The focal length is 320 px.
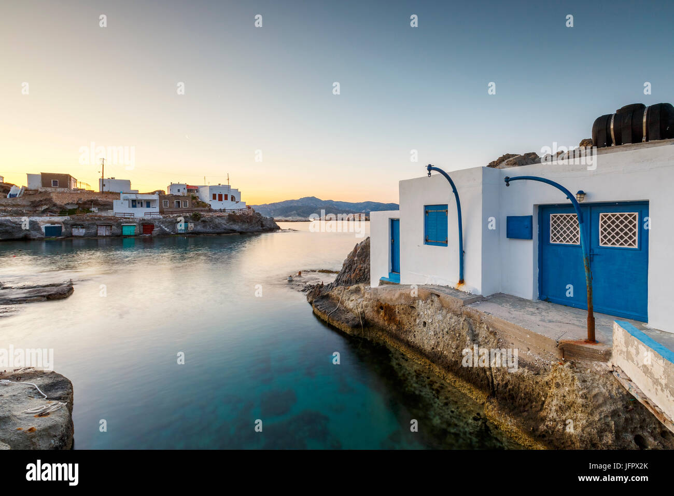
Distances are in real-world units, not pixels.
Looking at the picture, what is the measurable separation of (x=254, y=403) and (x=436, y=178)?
839cm

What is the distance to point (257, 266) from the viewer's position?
34.6 m

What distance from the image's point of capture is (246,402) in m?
8.37

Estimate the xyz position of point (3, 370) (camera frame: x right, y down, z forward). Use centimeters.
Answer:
(-978, 358, 948)

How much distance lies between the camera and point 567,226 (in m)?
8.00

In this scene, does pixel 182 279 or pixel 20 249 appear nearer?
pixel 182 279

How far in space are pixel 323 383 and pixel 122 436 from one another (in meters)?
4.85

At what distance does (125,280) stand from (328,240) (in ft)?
181

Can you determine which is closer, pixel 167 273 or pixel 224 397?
pixel 224 397

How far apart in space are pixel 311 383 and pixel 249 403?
1802 mm

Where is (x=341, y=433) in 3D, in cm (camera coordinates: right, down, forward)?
(10, 403, 702)

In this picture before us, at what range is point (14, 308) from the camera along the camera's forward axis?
1689cm

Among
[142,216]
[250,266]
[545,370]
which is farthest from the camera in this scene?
[142,216]

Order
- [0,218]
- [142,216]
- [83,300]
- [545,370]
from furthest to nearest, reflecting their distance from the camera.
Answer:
[142,216] > [0,218] > [83,300] > [545,370]

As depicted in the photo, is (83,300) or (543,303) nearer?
(543,303)

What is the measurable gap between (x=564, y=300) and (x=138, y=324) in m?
16.9

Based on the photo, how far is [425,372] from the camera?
30.0 ft

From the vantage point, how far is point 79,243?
5147cm

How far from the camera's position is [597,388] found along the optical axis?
5.22 meters

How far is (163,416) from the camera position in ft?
25.3

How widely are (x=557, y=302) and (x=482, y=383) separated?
9.66ft

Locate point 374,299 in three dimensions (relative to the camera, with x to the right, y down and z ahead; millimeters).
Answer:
(1421, 1950, 12211)

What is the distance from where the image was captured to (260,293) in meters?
22.1
